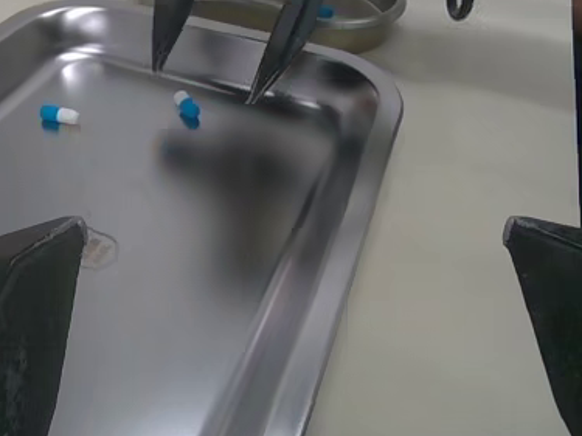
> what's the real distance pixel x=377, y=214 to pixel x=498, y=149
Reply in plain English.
distance from pixel x=377, y=214 to pixel x=498, y=149 is roughly 8.7 cm
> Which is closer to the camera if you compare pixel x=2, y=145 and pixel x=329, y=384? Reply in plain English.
Depth-wise, of pixel x=2, y=145 and pixel x=329, y=384, the nearer is pixel x=329, y=384.
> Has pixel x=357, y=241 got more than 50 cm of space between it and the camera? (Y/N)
N.
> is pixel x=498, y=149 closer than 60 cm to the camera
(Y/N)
Y.
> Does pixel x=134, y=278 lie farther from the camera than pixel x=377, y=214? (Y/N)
N.
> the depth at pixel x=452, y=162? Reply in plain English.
Judging by eye, pixel x=452, y=162 is 30.0 cm from the camera.
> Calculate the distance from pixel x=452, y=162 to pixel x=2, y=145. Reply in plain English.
The distance from pixel x=452, y=162 to pixel x=2, y=145 is 21.2 cm.
